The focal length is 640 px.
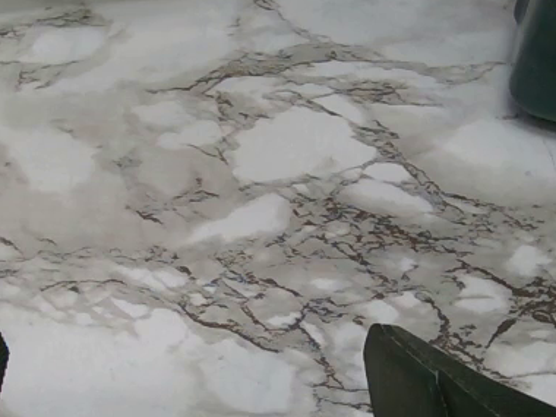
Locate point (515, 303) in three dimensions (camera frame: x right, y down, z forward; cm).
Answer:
(8.2, 3.4, 22.8)

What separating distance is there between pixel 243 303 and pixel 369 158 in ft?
0.275

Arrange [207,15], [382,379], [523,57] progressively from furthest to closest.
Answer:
[207,15] > [523,57] > [382,379]

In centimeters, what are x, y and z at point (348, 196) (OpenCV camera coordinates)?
(2.7, -0.4, 25.3)

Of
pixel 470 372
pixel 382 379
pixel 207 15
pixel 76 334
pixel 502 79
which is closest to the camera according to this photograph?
pixel 470 372

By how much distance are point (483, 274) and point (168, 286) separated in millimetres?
113

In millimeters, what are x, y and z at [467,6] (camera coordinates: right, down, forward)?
(90, -97, 326)

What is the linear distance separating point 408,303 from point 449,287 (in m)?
0.017

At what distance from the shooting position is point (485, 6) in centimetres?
32.6

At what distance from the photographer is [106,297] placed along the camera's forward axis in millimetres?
221

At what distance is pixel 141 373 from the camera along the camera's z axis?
20.5 centimetres

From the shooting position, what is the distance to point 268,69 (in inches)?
11.60

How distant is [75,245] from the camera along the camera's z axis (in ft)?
0.768

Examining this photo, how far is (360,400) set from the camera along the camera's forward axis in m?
0.203

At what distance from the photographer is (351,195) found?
0.832ft

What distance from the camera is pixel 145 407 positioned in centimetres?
19.8

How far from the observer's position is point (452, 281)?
0.761ft

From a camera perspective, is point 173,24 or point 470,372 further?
point 173,24

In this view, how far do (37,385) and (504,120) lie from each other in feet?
0.701

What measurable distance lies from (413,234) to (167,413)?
112mm

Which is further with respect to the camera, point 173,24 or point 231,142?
point 173,24

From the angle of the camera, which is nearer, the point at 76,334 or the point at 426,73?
the point at 76,334

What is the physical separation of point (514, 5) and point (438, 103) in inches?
3.15
